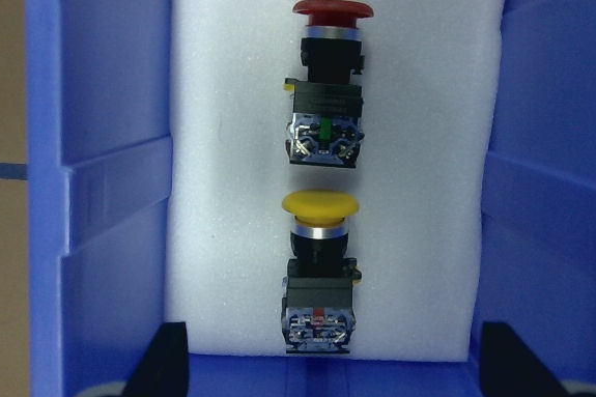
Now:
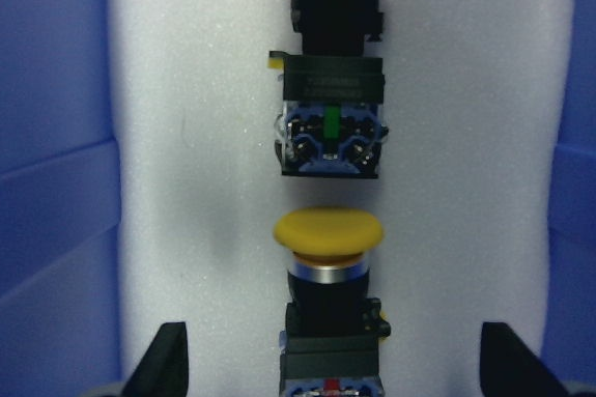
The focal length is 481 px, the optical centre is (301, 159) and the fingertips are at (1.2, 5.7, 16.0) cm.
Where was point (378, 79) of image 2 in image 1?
[358, 100]
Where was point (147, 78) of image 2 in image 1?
[196, 92]
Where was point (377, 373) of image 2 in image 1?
[351, 306]
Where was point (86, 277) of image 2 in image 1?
[146, 232]
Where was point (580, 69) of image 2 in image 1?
[505, 99]
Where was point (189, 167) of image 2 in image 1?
[222, 157]
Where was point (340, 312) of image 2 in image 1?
[326, 260]
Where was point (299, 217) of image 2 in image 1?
[300, 193]
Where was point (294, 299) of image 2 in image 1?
[295, 251]
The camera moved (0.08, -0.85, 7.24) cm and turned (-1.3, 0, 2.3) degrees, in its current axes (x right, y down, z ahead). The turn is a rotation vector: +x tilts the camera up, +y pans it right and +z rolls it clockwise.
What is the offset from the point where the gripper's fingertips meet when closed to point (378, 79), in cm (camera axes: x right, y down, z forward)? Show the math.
Same point in image 1: (358, 100)
Lens distortion: small, but the shift is too small to rely on once the turn is undone
Depth by eye ≈ 15.2 cm
Right of the camera = (x - centre x) · depth / focal length = (378 - 301) · 15.2 / 481 = 2.4 cm
Down from the camera = (y - centre y) · depth / focal length = (79 - 159) · 15.2 / 481 = -2.5 cm
From the fingertips = (right, down, depth) - fingertips = (2.4, -2.5, 15.2) - (1.2, 5.7, 16.0) = (1.2, -8.2, -0.8) cm
Would the fingertips close on that exact spot? no
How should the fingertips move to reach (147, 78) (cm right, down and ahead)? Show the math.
Same point in image 1: (196, 92)
Lens distortion: small
With the camera's turn undone = (196, 92) rotated by (1.3, 0, -2.3) degrees = (193, 85)
Disparity in x = 193 - 147 = 46 px
Pixels from centre = 193 - 301 = -108 px
Depth = (focal length · move right - pixels from centre · move ahead) / disparity = (481 · 0.08 - (-108) · 7.24) / 46 = (38.48 - (-781.92)) / 46 = 820.4 / 46 = 17.8 cm
Right of the camera = (x - centre x) · depth / focal length = (147 - 301) · 17.8 / 481 = -5.7 cm
Down from the camera = (y - centre y) · depth / focal length = (78 - 159) · 17.8 / 481 = -3.0 cm
From the fingertips = (right, down, depth) - fingertips = (-5.7, -3.0, 17.8) - (1.2, 5.7, 16.0) = (-6.9, -8.7, 1.8) cm
Would the fingertips close on that exact spot? no
